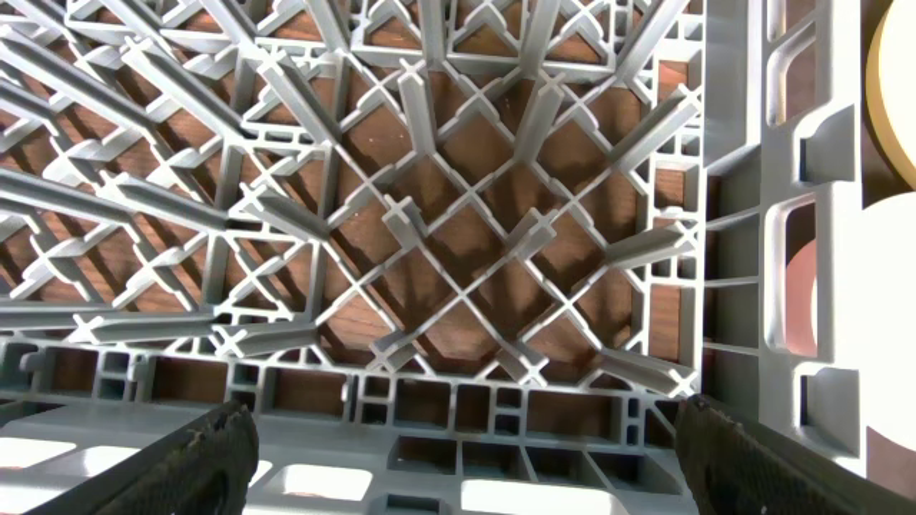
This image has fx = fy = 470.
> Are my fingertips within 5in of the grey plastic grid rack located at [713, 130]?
No.
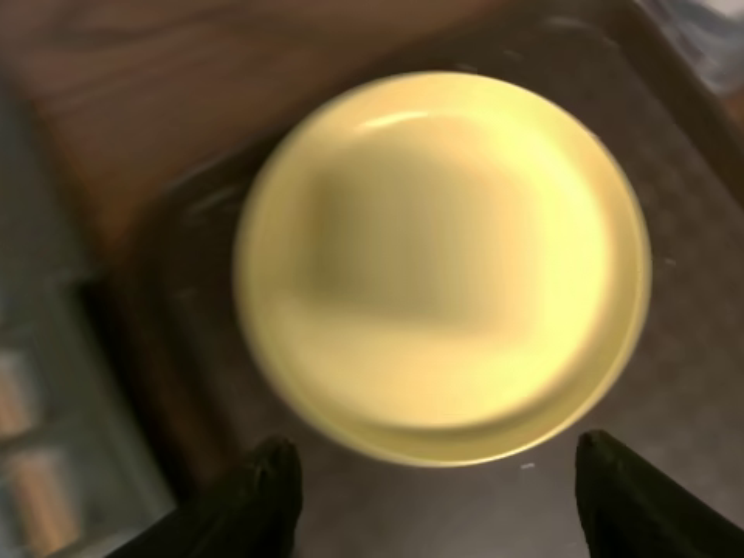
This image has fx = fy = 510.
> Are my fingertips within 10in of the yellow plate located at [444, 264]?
Yes.
